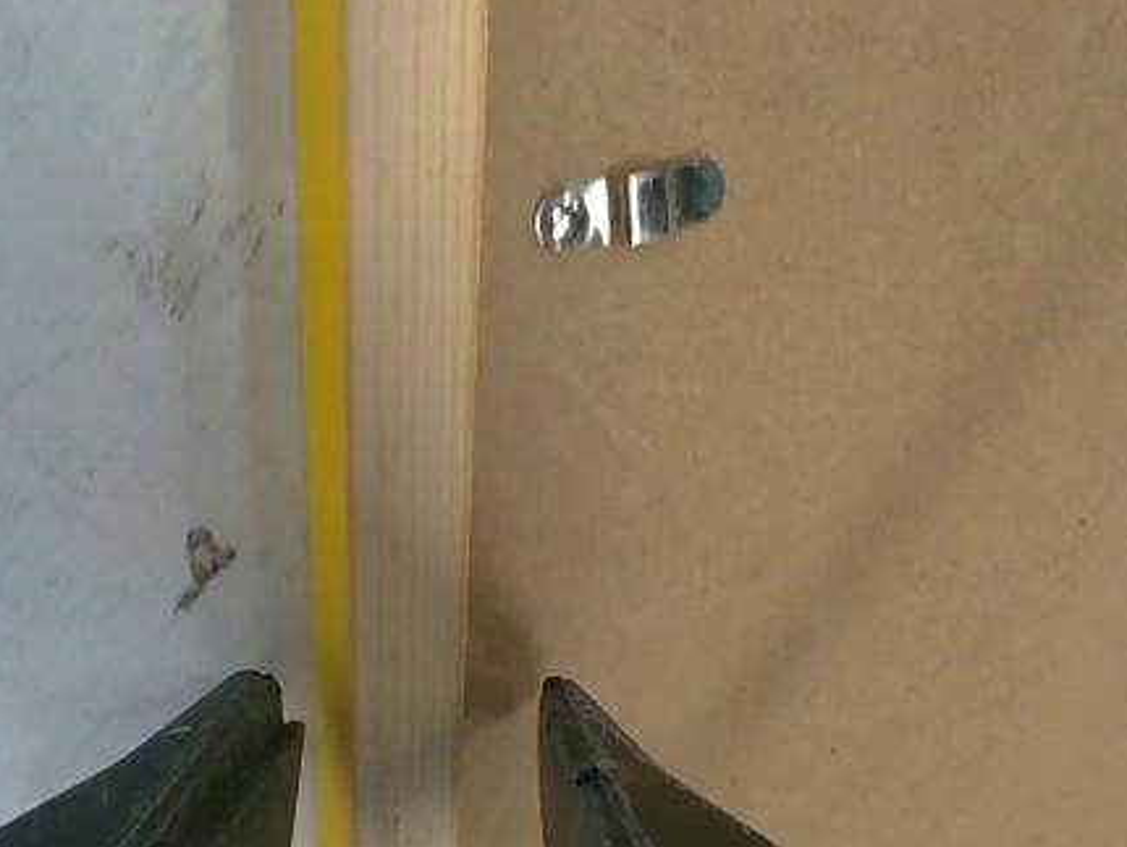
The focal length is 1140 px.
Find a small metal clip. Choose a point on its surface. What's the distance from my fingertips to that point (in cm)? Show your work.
Where the fingertips would meet: pixel (408, 699), depth ≈ 14.9 cm
Small metal clip: pixel (643, 203), depth ≈ 12.8 cm
Ahead = object depth − fingertip depth = 12.8 − 14.9 = -2.1 cm
Right of the fingertips ≈ 2.7 cm
Down from the fingertips ≈ -5.9 cm
Total distance = √(ahead² + right² + down²) = √((-2.1)² + 2.7² + (-5.9)²) = 6.8 cm
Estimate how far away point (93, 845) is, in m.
0.09
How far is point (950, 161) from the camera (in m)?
0.14
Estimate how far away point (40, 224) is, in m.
0.12
